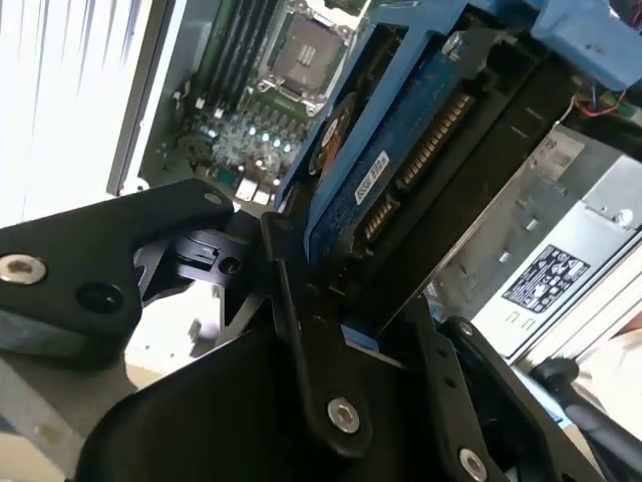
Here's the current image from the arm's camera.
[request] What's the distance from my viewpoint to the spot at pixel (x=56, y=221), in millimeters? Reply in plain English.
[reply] From where the picture was taken, the spot at pixel (x=56, y=221) is about 73 mm away.
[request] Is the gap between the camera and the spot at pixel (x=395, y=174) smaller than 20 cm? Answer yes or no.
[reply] Yes.
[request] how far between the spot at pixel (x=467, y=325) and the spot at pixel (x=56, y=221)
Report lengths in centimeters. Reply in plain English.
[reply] The distance of the spot at pixel (x=467, y=325) from the spot at pixel (x=56, y=221) is about 10.5 cm.
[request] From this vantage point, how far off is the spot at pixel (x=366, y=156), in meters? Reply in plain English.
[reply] The distance between the lens and the spot at pixel (x=366, y=156) is 0.109 m.
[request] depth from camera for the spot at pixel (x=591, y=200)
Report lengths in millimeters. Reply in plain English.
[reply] From the lens, the spot at pixel (x=591, y=200) is about 321 mm away.
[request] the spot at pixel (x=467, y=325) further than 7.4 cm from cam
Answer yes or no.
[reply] Yes.
